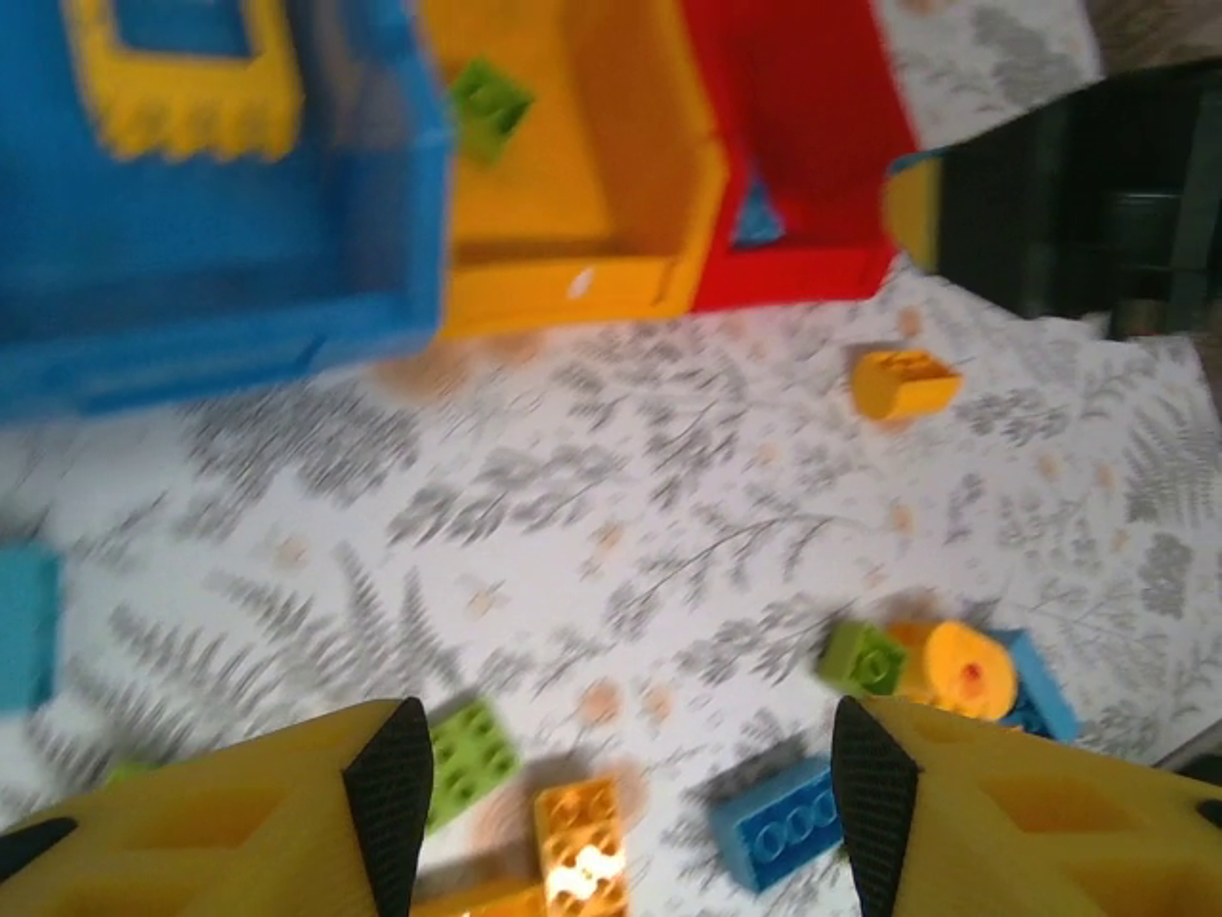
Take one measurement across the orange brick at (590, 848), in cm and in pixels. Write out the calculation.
Physical size: about 3.2 cm
Opposite edges: (539, 854), (623, 845)
Size in the image = sqrt((623 - 539)^2 + (854 - 845)^2) = 84 px
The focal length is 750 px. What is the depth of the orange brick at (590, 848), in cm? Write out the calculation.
Depth = focal length * physical size / size in the image = 750 * 3.2 / 84 = 28.6 cm
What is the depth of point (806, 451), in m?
0.39
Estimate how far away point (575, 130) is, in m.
0.36
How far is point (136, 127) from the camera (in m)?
0.26
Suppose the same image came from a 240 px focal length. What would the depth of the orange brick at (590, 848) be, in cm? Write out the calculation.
Depth = focal length * physical size / size in the image = 240 * 3.2 / 84 = 9.1 cm
